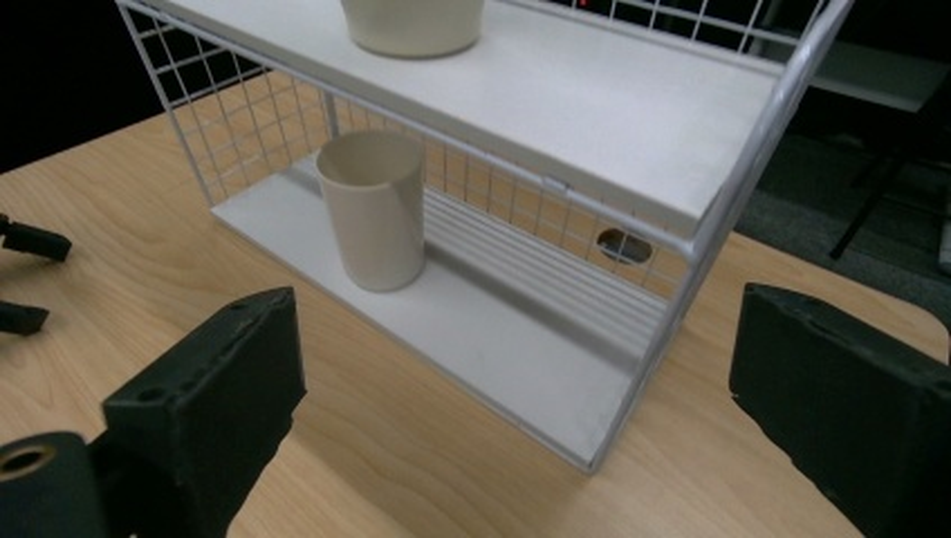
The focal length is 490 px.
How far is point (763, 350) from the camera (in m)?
0.082
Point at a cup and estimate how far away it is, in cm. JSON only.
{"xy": [371, 160], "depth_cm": 35.9}
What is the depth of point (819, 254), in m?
1.392
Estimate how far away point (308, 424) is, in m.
0.319
